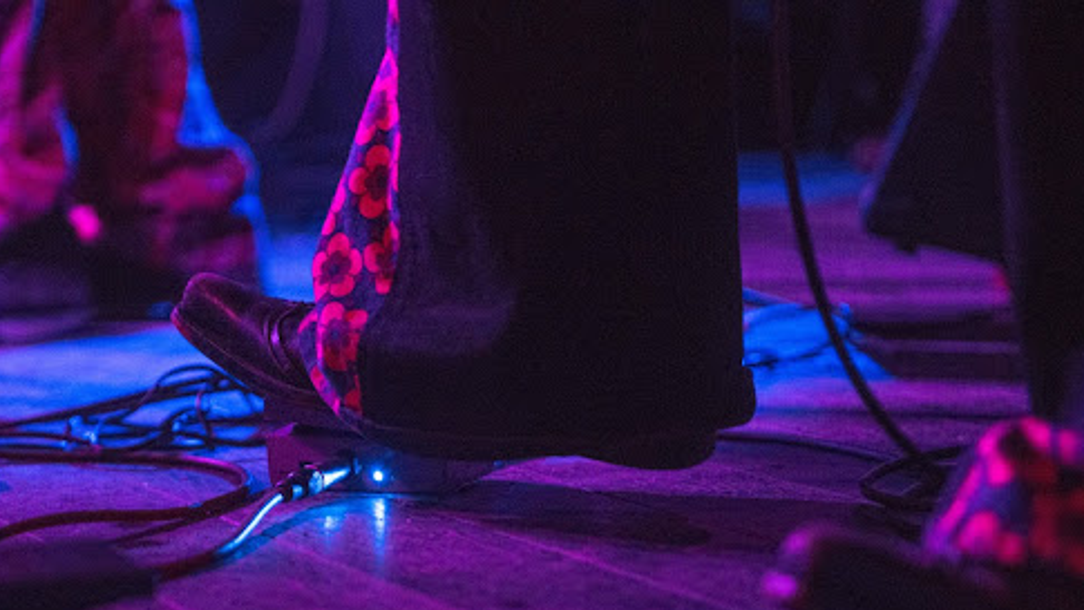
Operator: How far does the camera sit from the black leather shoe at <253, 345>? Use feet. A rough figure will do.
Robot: It's roughly 4 feet from the lens.
